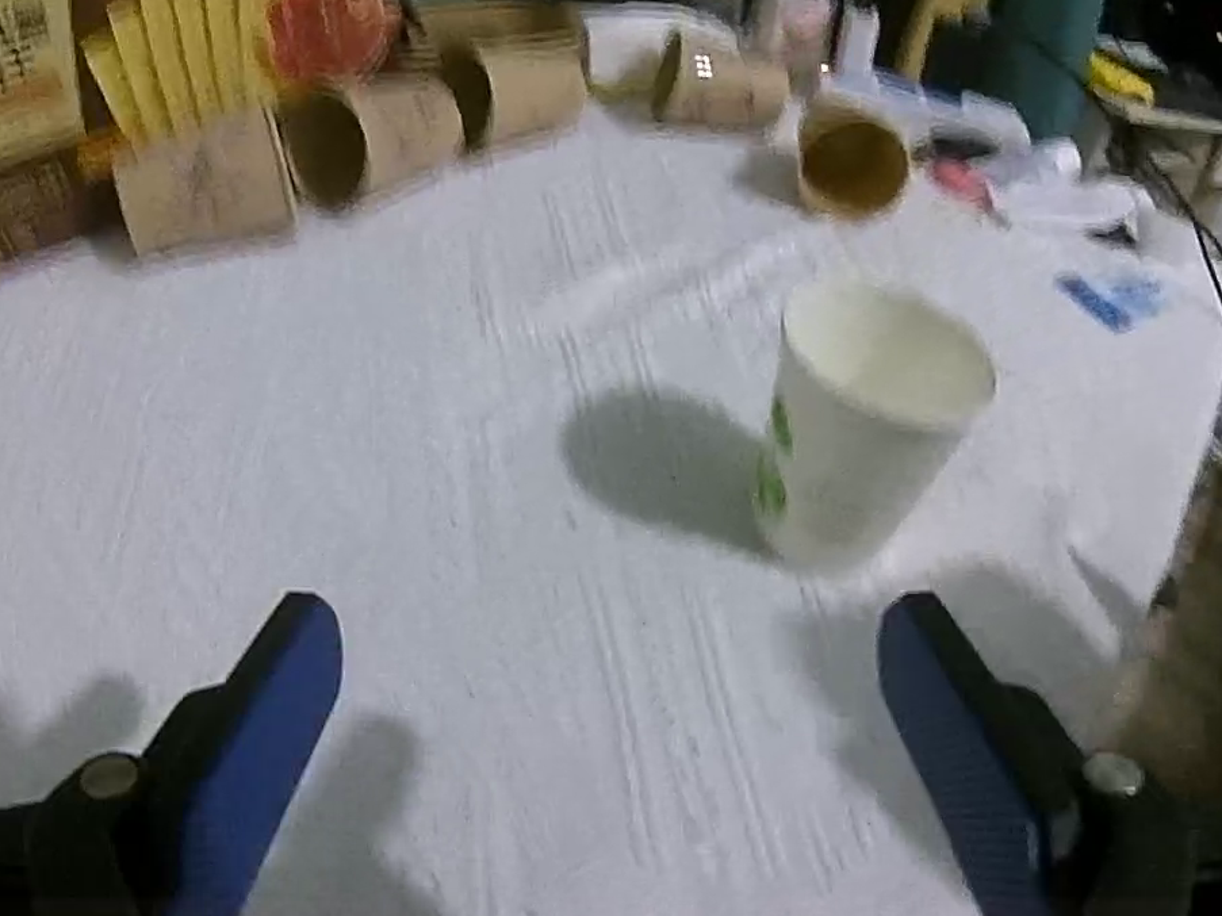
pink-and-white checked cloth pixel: not in view
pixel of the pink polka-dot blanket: no pink polka-dot blanket visible
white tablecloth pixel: (209,475)
